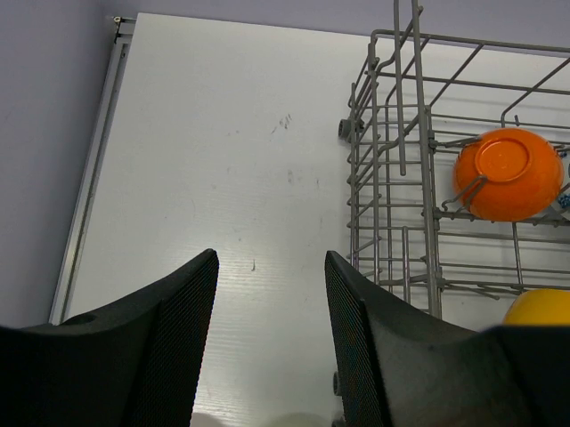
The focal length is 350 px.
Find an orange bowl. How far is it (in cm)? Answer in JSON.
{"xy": [519, 162], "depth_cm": 37.7}
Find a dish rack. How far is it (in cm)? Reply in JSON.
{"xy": [403, 251], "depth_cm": 44.8}
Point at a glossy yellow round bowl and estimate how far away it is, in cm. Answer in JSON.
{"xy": [541, 307], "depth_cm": 28.5}
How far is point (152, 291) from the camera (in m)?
0.097
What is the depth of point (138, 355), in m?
0.072
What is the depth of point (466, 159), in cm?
41.3
